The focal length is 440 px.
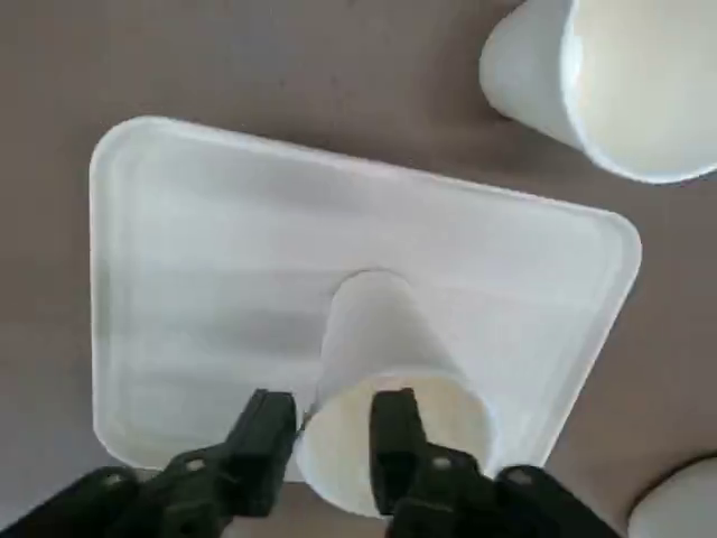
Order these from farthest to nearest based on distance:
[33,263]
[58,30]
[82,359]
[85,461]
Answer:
[85,461] > [82,359] > [33,263] > [58,30]

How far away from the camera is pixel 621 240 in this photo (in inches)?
10.03

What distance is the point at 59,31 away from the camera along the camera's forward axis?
19.4cm

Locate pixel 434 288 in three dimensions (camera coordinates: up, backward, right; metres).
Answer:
(-0.009, -0.257, 0.043)

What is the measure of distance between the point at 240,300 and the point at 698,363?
0.314m

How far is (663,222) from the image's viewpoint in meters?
0.257

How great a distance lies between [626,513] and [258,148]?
15.80 inches

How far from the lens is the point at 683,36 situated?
0.527 feet

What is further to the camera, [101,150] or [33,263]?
[33,263]

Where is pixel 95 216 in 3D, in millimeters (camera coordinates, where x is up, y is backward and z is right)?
(29, -221, -137)

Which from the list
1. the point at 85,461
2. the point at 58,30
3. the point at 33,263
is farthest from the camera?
the point at 85,461

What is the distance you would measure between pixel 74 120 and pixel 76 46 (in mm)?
33

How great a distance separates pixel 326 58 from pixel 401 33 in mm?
38

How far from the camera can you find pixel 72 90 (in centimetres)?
20.3

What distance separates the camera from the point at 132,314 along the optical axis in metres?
0.245

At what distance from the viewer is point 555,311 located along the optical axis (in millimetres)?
270

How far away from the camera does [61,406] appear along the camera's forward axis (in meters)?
0.267

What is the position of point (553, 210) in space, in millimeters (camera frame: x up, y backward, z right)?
(36, -245, 109)

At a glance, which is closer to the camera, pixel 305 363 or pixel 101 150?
pixel 101 150

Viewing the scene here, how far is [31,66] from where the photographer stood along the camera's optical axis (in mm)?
198

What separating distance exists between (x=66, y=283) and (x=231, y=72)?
0.481 feet

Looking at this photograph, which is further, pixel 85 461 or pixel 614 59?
pixel 85 461

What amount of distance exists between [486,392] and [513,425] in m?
0.037
